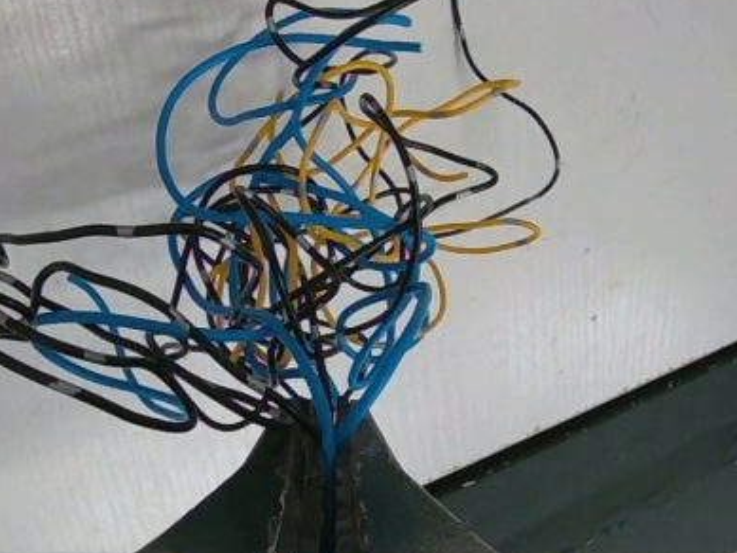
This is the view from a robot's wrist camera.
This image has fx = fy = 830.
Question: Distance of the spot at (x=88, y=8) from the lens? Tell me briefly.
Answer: 183mm or so.

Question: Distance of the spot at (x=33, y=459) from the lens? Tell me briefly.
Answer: That's 211mm.

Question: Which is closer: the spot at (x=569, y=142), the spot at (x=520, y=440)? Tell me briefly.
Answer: That's the spot at (x=569, y=142).

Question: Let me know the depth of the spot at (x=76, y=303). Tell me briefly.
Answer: 204mm from the camera.

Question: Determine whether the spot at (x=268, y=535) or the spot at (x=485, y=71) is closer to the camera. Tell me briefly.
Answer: It looks like the spot at (x=268, y=535) is nearer.

